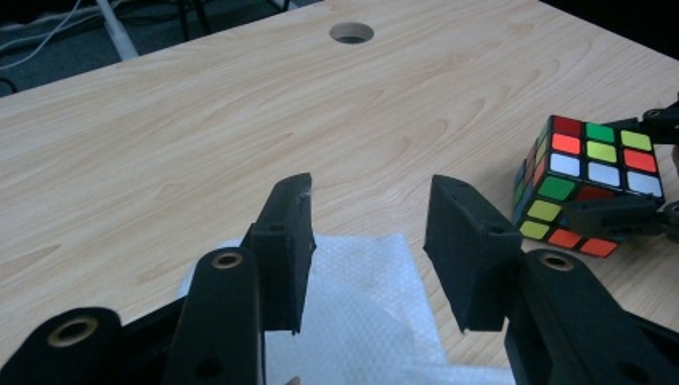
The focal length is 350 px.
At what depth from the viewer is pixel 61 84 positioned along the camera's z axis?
325 millimetres

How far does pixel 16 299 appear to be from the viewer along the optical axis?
19.8 centimetres

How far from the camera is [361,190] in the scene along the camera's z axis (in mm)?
250

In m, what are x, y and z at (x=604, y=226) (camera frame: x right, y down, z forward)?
(0.141, 0.018, 0.185)

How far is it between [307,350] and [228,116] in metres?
0.204

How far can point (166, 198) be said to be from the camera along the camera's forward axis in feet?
0.801

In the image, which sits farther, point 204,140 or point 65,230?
point 204,140

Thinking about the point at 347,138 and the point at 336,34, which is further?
the point at 336,34

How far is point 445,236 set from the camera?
0.305ft

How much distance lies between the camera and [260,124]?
0.293 m

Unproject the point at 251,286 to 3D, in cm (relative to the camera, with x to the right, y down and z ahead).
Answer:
(-1.6, 1.7, 6.3)

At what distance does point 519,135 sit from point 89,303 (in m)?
0.326

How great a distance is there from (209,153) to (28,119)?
0.558 ft

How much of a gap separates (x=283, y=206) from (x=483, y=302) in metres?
0.052

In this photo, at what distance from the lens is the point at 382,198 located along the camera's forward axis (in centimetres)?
24.6

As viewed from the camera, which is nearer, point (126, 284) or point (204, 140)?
point (126, 284)

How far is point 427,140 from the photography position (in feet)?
0.928

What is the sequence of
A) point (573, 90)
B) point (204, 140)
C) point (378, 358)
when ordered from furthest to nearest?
point (573, 90)
point (204, 140)
point (378, 358)

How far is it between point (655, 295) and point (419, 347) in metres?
0.145

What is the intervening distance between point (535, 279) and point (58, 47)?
1.996 meters

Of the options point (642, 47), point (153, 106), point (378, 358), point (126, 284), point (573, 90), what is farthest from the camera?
point (642, 47)

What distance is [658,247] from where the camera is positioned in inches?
8.80

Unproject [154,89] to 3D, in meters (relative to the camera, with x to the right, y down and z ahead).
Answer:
(-0.172, -0.097, 0.322)
